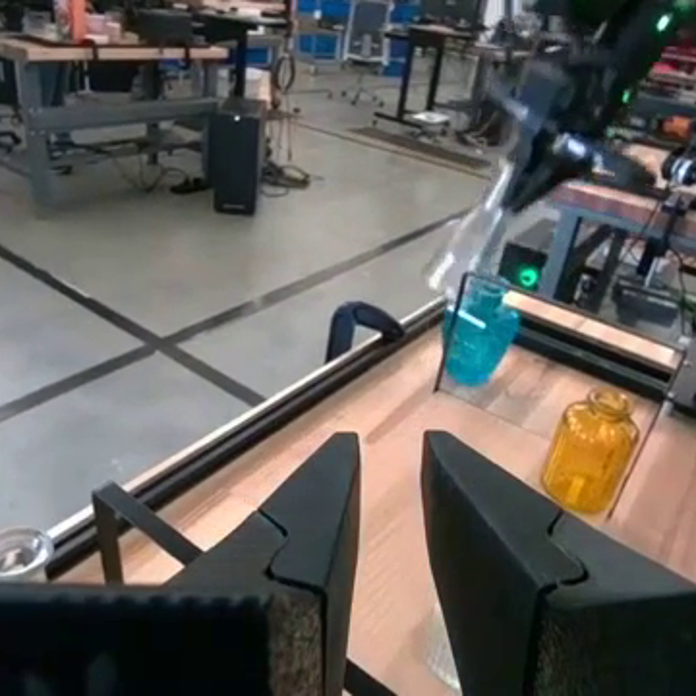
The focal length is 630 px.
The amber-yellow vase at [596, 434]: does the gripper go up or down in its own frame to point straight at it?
down
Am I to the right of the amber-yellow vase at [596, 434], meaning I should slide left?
nope
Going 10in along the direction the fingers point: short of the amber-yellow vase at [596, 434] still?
yep
